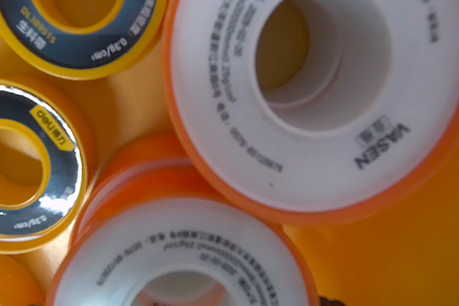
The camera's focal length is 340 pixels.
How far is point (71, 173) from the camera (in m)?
0.117
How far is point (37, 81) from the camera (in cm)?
11.9
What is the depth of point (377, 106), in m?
0.083
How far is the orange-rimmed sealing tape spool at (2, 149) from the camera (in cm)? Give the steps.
Real span: about 5.7 cm
Edge pixels: (2, 79), (2, 252)
Span in the image = 252 - 79 = 173 px
Distance from the camera = focal length * real span / span in the image = 340 * 5.7 / 173 = 11.2 cm
